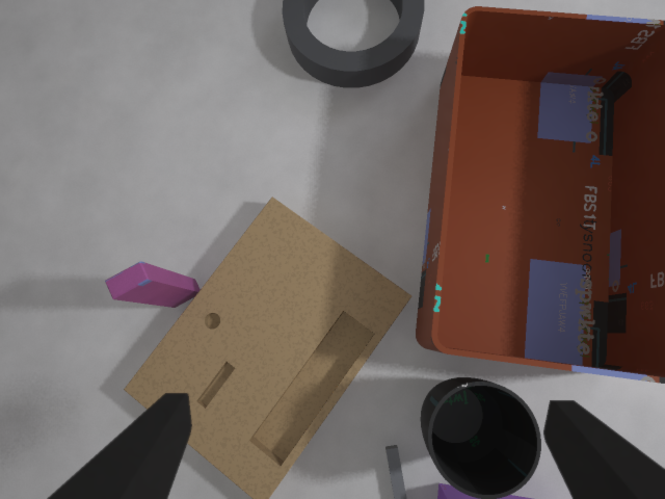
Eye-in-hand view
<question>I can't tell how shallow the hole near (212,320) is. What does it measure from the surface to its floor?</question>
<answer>approximately 6 mm</answer>
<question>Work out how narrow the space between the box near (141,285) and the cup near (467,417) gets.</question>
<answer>approximately 170 mm</answer>
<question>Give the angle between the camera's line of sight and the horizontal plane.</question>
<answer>approximately 79 degrees</answer>
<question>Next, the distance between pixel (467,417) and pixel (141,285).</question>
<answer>approximately 227 mm</answer>
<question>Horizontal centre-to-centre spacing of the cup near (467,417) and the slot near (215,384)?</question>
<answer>approximately 162 mm</answer>
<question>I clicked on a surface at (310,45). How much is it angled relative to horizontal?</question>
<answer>approximately 0 degrees</answer>
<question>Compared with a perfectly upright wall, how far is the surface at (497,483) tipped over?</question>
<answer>approximately 1 degree</answer>
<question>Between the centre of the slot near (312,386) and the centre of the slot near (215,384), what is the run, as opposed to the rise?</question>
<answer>approximately 65 mm</answer>
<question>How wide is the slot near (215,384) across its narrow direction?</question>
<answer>approximately 8 mm</answer>
